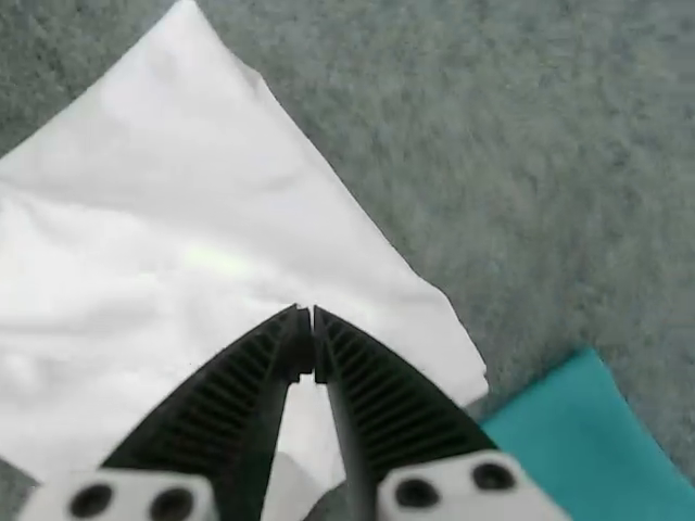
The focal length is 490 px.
<question>depth of the spot at [671, 474] relative to the spot at [262, 268], how much more
No need to be exact. Answer in a sentence.</question>
<answer>From the viewpoint, the spot at [671, 474] is farther than the spot at [262, 268] by approximately 36 millimetres.</answer>
<question>depth of the spot at [536, 304] relative to the spot at [242, 166], how much more
No need to be exact. Answer in a sentence.</question>
<answer>From the viewpoint, the spot at [536, 304] is farther than the spot at [242, 166] by approximately 35 millimetres.</answer>
<question>The spot at [690, 52] — depth? No need to be exact. Answer in a sentence.</question>
<answer>The spot at [690, 52] appears at a camera distance of 214 millimetres.</answer>
<question>What's the camera depth reading for the spot at [178, 123]? No need to be exact. Tell me briefly.</question>
<answer>The spot at [178, 123] is at a depth of 179 millimetres.</answer>
<question>Please tell me the depth of the spot at [173, 375] as seen from the camera. No need to be exact. Answer in a sentence.</question>
<answer>Measured from the camera, the spot at [173, 375] is 192 millimetres away.</answer>
<question>Calculate the distance from the spot at [173, 375] to the spot at [178, 123]. No need to be exact. Answer in a sentence.</question>
<answer>The estimated distance from the spot at [178, 123] to the spot at [173, 375] is 95 millimetres.</answer>
<question>how far between the spot at [262, 268] and the spot at [242, 166]
No need to be exact. Answer in a sentence.</question>
<answer>The straight-line distance between the spot at [262, 268] and the spot at [242, 166] is 40 millimetres.</answer>
